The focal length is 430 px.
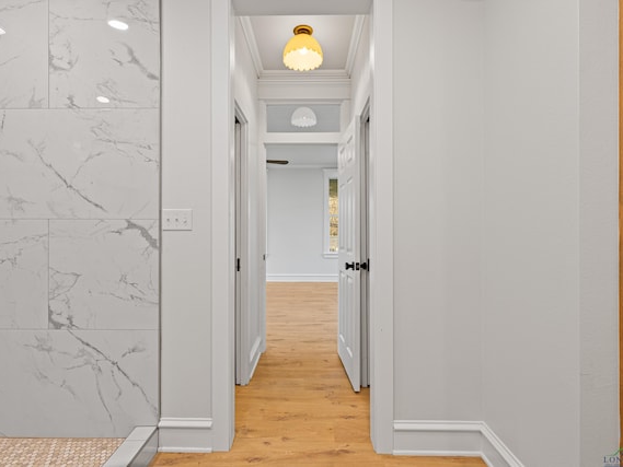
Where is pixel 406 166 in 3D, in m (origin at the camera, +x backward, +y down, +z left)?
(-2.08, -0.32, -0.46)

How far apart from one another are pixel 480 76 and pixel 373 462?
74.9 inches

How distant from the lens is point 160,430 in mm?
2098

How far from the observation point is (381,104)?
2.07 metres

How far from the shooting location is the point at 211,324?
2.09 meters

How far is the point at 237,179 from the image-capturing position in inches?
123

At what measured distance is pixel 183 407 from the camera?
6.90 feet

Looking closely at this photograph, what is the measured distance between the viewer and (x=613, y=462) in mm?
1331

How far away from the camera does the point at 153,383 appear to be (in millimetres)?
2093

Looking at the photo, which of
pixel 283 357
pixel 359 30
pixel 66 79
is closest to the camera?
pixel 66 79

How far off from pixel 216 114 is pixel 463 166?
1222mm

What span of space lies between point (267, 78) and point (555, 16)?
2713mm

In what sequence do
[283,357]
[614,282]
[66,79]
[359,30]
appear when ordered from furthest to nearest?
[283,357] > [359,30] > [66,79] > [614,282]

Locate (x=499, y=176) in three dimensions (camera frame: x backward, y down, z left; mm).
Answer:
(-1898, -249, -823)

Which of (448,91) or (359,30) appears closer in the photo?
(448,91)

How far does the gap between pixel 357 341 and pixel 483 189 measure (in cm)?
139

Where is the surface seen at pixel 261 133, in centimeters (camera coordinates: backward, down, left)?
(-377, -88, 44)

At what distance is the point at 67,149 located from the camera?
6.81ft

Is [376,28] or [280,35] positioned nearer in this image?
[376,28]

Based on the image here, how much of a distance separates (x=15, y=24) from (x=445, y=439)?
9.47 feet

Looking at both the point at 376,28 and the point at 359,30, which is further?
the point at 359,30

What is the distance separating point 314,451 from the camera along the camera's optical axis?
2.12 meters

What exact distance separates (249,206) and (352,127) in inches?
37.3
